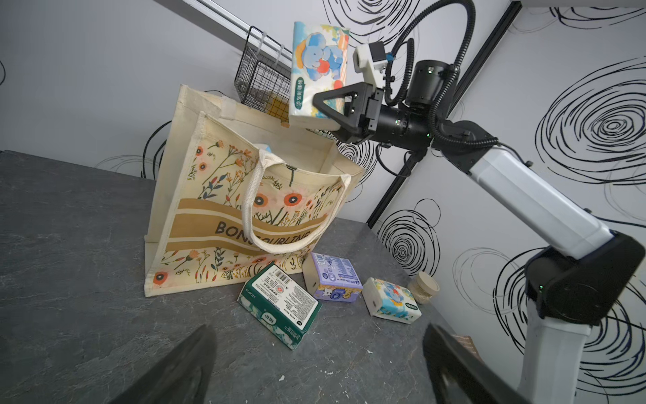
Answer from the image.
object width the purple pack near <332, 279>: 4.3 inches
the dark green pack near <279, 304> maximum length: 5.4 inches
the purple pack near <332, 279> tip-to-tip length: 6.1 inches
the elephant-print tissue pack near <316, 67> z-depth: 13.6 inches
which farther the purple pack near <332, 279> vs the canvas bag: The purple pack
